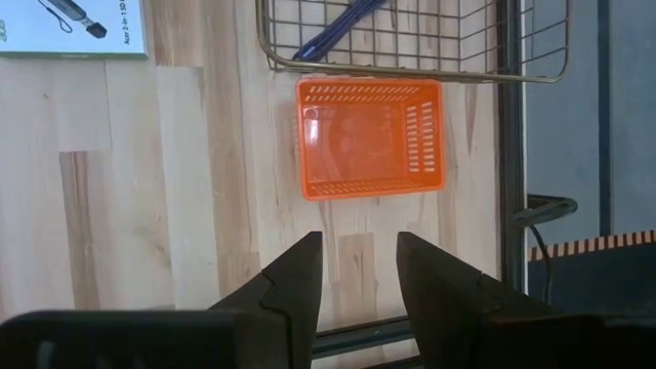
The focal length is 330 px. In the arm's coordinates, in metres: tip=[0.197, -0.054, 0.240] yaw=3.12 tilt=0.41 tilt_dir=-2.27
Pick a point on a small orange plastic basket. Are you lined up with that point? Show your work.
Small orange plastic basket: at (370, 137)
Spot straight below the gripper: (276, 191)
Error right in the picture ≈ 0.108 m
Error up in the picture ≈ 0.061 m
Picture right, in the arm's axes = (cos(yaw), sin(yaw)) = (cos(3.12), sin(3.12)) = (-1.000, 0.022)
Picture up, in the arm's axes = (-sin(yaw), cos(yaw)) = (-0.022, -1.000)
Move = error right · picture right + error up · picture up = 0.108 · (-1.000, 0.022) + 0.061 · (-0.022, -1.000) = (-0.109, -0.059) m
New position = tip + move = (0.197, -0.054) + (-0.109, -0.059) = (0.088, -0.113) m
Distance to move = √((-0.109)² + (-0.059)²) = 0.124 m
Lined up (within 0.02 m)? 0.124 ≥ 0.02, so no
